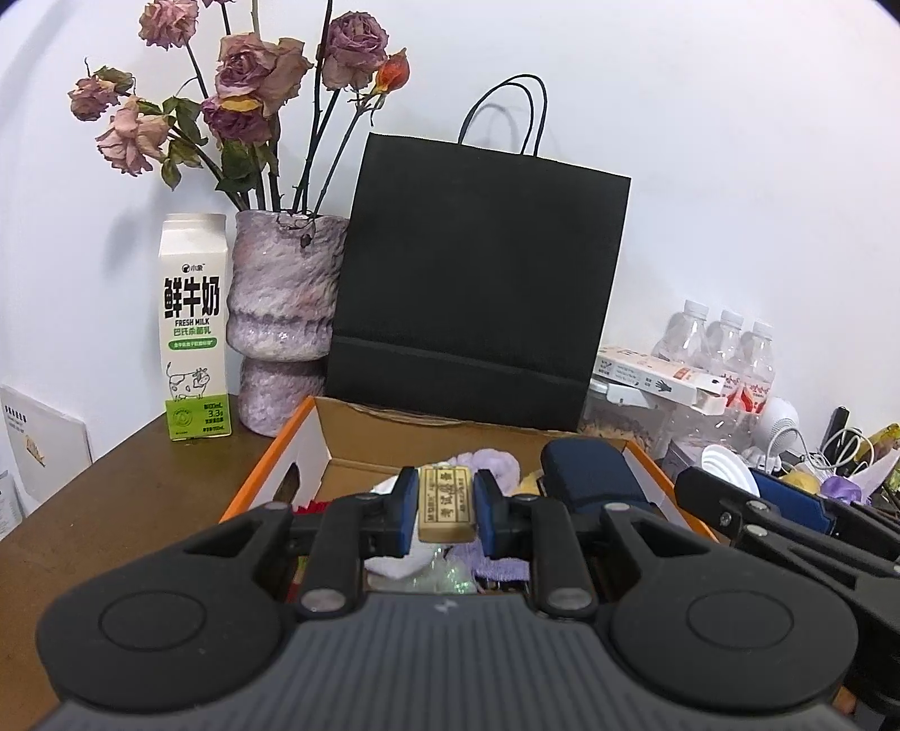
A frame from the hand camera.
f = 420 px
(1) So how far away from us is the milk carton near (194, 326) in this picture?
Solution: 35.7 cm
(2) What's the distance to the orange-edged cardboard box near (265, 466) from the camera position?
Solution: 26.0 cm
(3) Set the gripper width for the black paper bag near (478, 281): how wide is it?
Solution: 24.8 cm
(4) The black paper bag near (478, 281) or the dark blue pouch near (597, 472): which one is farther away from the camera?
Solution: The black paper bag
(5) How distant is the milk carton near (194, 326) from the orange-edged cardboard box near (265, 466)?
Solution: 19.3 cm
